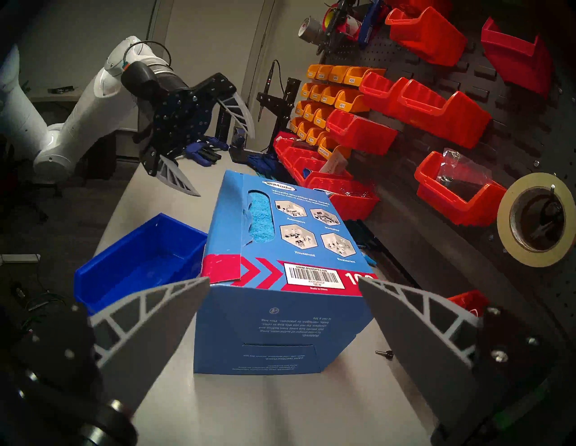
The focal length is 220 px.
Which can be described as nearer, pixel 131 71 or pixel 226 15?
pixel 131 71

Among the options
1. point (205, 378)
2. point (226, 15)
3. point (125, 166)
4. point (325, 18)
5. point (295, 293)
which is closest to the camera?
point (295, 293)

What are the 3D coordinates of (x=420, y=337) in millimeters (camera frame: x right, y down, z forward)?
(44, 38, 64)

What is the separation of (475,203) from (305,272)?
237 millimetres

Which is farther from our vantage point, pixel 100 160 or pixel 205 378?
pixel 100 160

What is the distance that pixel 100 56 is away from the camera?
1576 millimetres

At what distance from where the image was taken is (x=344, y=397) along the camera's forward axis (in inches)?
11.02

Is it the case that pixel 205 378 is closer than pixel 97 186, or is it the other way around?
pixel 205 378

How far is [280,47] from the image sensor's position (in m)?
1.70

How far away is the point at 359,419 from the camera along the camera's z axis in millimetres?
256

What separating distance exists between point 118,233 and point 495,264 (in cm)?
70.9

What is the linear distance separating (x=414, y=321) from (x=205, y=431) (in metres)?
0.28

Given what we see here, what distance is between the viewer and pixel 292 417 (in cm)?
24.3

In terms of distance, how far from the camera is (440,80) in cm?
42.2

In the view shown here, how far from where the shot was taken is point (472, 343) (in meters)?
0.05

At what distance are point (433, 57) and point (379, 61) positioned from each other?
26.4 cm

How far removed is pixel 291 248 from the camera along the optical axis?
0.755ft

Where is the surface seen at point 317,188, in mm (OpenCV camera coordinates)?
(87, -88, 578)

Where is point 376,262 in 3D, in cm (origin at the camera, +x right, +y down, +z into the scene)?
(25.7, 11.5, 59.5)

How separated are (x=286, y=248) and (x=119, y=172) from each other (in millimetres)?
2718

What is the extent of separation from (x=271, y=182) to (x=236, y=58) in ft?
7.75

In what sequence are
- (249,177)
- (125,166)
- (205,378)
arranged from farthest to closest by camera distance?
(125,166) → (249,177) → (205,378)

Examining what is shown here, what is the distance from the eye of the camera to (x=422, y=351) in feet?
0.20
